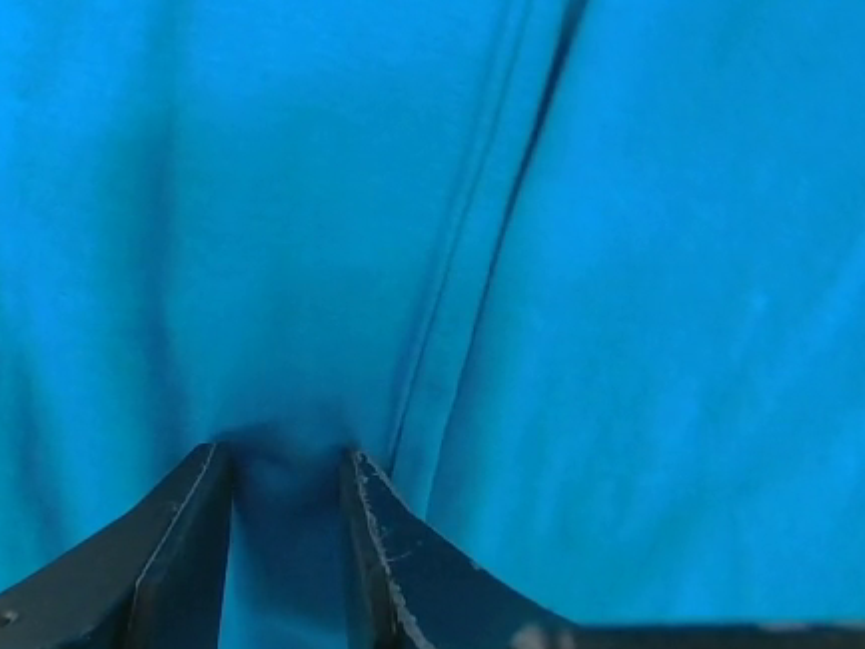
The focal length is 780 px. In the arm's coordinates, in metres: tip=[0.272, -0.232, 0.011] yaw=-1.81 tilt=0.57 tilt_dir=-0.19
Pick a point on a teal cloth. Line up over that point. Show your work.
Teal cloth: pixel (520, 176)
Spot straight below the gripper: (283, 461)
Offset right in the image ≈ 0.040 m
Offset up in the image ≈ 0.054 m
Image right, in the arm's axes = (cos(yaw), sin(yaw)) = (cos(-1.81), sin(-1.81)) = (-0.237, -0.972)
Image up, in the arm's axes = (-sin(yaw), cos(yaw)) = (0.972, -0.237)
Move = offset right × image right + offset up × image up = 0.040 × (-0.237, -0.972) + 0.054 × (0.972, -0.237) = (0.043, -0.052) m
Goal = tip + move = (0.272, -0.232) + (0.043, -0.052) = (0.315, -0.284) m
Length of the move = √(0.043² + (-0.052)²) = 0.067 m
Lined up before the move (within 0.02 m)? 0.067 ≥ 0.02, so no
